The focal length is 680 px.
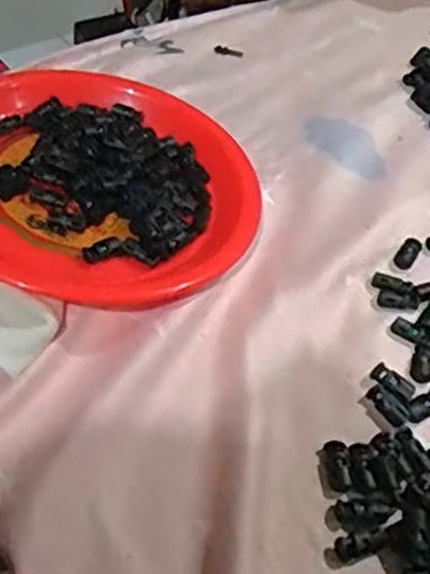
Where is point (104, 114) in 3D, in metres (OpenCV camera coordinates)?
(-0.092, -0.144, 0.554)

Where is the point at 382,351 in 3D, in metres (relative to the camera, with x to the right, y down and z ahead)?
(0.109, 0.041, 0.469)

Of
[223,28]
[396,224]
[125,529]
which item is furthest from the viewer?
[223,28]

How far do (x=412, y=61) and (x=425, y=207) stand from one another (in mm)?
211

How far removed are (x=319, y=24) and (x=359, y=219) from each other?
11.52 inches

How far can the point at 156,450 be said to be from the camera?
0.398m

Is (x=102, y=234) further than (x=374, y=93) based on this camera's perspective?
No

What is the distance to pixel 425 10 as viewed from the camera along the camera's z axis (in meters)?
0.769

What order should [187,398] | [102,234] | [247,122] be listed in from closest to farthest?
[187,398], [102,234], [247,122]

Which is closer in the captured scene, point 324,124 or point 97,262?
point 97,262

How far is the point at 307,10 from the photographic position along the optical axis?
2.430ft

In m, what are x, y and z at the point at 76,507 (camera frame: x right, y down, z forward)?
(-0.074, 0.117, 0.371)

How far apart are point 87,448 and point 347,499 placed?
14.8 centimetres

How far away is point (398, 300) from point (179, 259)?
15.6 centimetres

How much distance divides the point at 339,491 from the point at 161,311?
15.1 cm

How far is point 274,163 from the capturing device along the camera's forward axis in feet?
1.875

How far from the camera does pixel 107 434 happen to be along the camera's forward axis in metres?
0.396

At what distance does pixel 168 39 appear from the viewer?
65.6cm

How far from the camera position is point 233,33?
2.245 feet

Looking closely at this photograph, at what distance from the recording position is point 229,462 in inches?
15.85

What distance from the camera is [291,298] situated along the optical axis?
481 mm

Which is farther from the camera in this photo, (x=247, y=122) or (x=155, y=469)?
(x=247, y=122)

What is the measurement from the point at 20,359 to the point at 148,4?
820 millimetres
